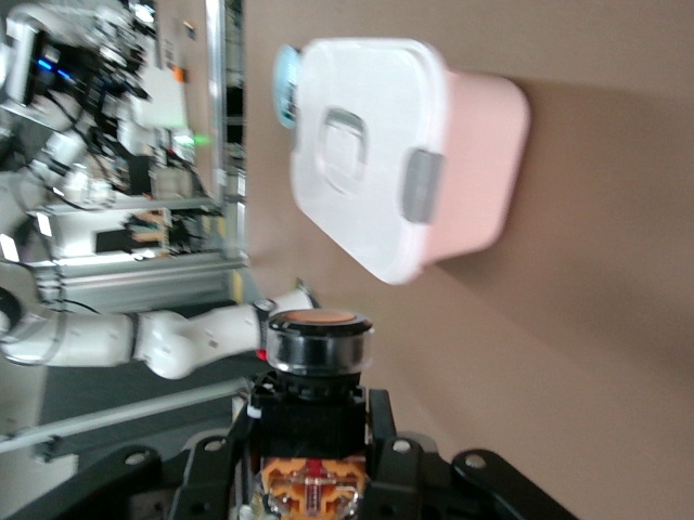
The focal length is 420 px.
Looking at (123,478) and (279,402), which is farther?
(279,402)

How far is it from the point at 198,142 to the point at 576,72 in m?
2.32

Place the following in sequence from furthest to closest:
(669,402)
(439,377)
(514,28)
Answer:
(439,377) → (514,28) → (669,402)

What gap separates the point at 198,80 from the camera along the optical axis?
2167 millimetres

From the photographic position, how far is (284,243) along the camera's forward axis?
1207 mm

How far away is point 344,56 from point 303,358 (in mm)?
425

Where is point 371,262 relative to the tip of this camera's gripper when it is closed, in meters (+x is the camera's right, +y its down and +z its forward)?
(0.035, -0.059, 0.304)

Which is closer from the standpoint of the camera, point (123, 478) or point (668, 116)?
point (123, 478)

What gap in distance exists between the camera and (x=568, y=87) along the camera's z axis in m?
0.40

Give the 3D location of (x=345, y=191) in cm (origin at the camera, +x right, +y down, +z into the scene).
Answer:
(-0.5, -8.5, 50.6)

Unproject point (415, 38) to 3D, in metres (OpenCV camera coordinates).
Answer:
(0.094, -0.317, 0.591)

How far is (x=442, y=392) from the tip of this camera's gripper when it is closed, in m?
0.50

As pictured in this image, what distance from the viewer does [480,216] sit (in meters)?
0.45

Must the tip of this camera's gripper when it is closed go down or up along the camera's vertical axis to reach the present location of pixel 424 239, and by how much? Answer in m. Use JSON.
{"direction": "up", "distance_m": 0.081}

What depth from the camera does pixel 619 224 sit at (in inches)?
14.57

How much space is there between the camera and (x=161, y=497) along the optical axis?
0.343 feet

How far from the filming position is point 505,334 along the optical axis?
503mm

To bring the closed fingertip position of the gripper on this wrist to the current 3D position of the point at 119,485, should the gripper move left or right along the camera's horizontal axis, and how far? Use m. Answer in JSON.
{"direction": "left", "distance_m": 0.045}

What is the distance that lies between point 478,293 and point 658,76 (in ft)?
0.95

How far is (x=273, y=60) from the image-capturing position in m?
1.12

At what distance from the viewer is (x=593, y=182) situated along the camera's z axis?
1.268 feet

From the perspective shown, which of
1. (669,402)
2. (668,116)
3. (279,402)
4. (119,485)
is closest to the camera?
(119,485)

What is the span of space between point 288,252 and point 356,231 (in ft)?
2.36

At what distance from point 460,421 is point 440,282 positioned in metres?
0.20

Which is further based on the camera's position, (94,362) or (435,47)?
(94,362)

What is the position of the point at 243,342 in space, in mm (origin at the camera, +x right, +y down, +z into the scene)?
(-251, 192, 991)

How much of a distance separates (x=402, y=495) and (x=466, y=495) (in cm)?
2.2
